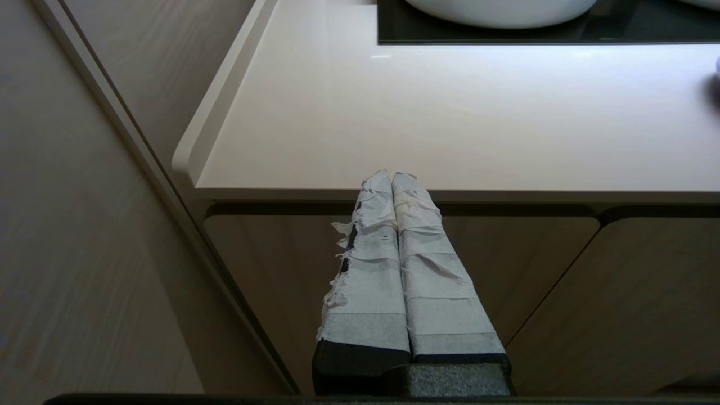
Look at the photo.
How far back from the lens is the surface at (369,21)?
59.7 cm
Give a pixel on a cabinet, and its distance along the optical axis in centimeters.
(562,281), 46.7 cm
